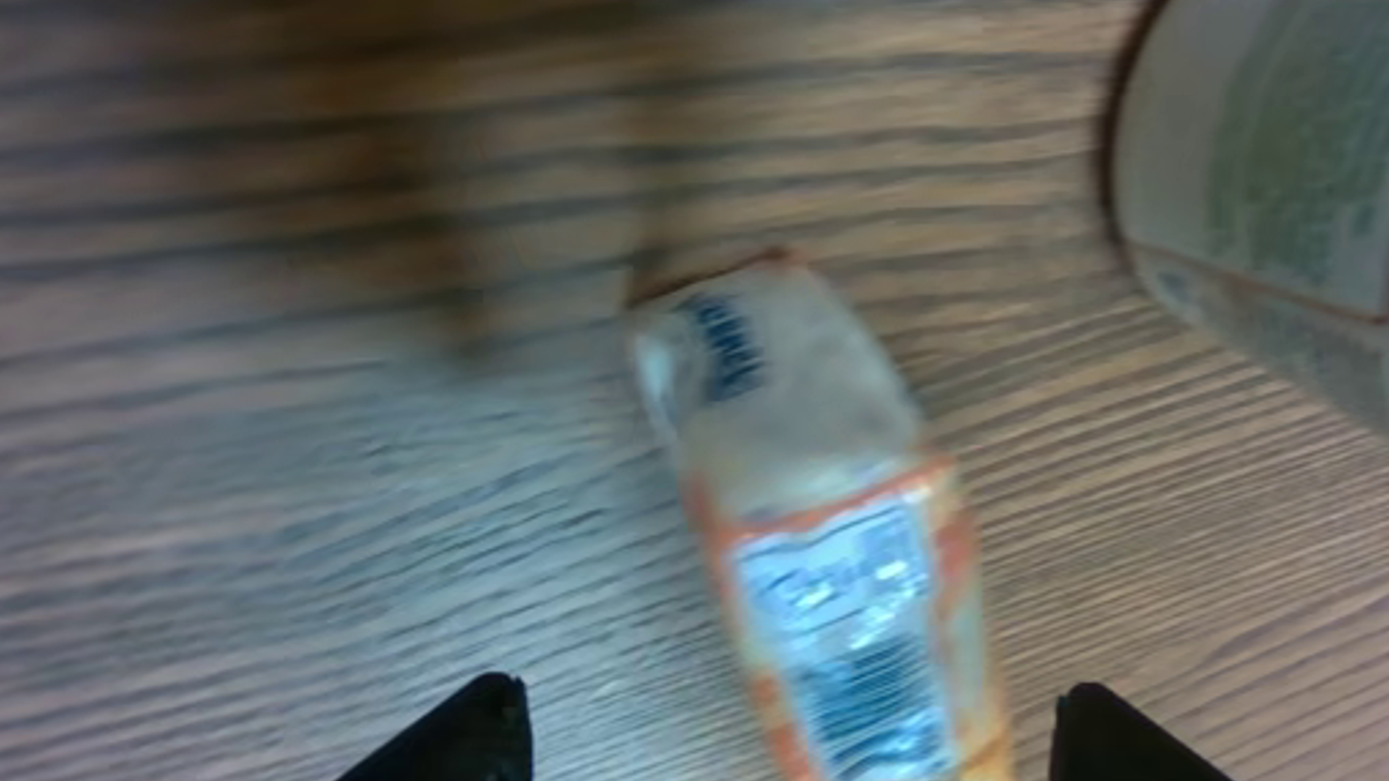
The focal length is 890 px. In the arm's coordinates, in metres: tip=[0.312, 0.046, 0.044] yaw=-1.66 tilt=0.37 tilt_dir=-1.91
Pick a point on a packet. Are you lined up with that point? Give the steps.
Packet: pixel (817, 481)
Where the gripper would land: (685, 483)
Gap right in the picture ≈ 0.002 m
Gap up in the picture ≈ 0.029 m
Picture right, in the arm's axes = (cos(yaw), sin(yaw)) = (cos(-1.66), sin(-1.66)) = (-0.089, -0.996)
Picture up, in the arm's axes = (-sin(yaw), cos(yaw)) = (0.996, -0.089)
Move = gap right · picture right + gap up · picture up = 0.002 · (-0.089, -0.996) + 0.029 · (0.996, -0.089) = (0.029, -0.005) m
Goal = tip + move = (0.312, 0.046) + (0.029, -0.005) = (0.341, 0.041) m
Length of the move = √(0.029² + (-0.005)²) = 0.029 m
Lined up (within 0.02 m)? 0.029 ≥ 0.02, so no
